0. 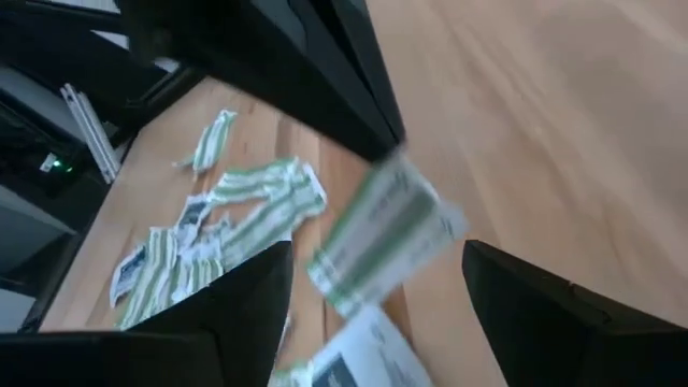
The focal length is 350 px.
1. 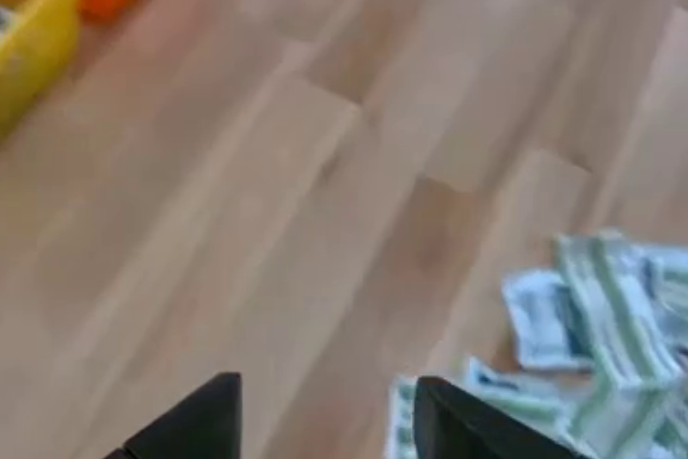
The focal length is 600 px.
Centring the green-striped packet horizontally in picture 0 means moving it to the right.
